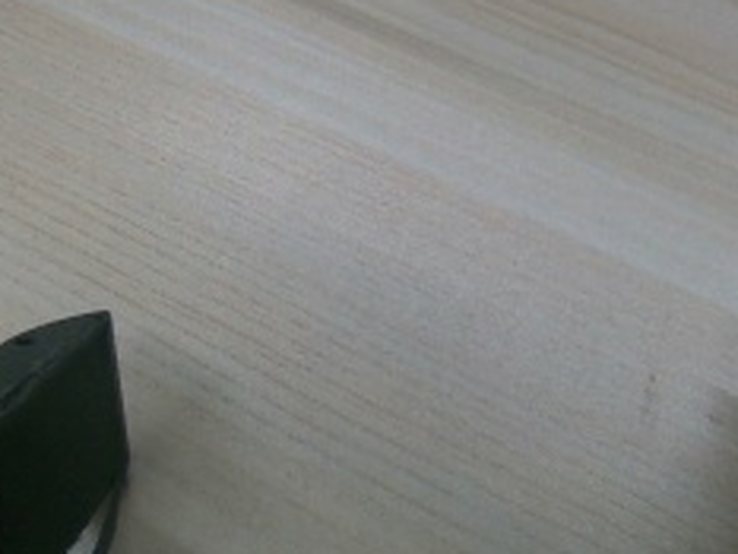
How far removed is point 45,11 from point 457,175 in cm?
9.3

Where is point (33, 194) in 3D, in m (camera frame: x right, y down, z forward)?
(-0.059, -0.015, 0.124)

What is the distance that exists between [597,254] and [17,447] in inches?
3.51

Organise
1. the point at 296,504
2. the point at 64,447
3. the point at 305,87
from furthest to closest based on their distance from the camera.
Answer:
the point at 305,87 > the point at 296,504 > the point at 64,447

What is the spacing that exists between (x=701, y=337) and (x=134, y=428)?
0.090m

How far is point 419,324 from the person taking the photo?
0.362 ft

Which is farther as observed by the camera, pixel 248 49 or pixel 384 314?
pixel 248 49

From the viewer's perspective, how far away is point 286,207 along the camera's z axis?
0.398 ft

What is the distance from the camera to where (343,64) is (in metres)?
0.136

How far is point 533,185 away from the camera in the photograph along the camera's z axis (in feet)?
0.399

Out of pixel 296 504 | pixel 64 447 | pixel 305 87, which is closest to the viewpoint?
pixel 64 447

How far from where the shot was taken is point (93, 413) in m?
0.078

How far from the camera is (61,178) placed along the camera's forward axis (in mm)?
126

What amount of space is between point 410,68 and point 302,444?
75 mm

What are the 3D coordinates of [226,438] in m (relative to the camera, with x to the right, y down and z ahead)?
(-0.021, 0.024, 0.103)

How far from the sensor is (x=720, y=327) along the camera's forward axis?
0.108 metres

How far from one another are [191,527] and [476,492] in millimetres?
41

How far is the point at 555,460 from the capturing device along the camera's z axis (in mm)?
100

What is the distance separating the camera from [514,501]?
0.320 feet

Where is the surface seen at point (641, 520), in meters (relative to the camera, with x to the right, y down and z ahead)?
(0.039, 0.035, 0.096)

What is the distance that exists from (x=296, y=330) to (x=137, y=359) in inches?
0.99

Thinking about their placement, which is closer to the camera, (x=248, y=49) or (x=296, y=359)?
(x=296, y=359)

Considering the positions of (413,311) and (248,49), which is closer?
(413,311)
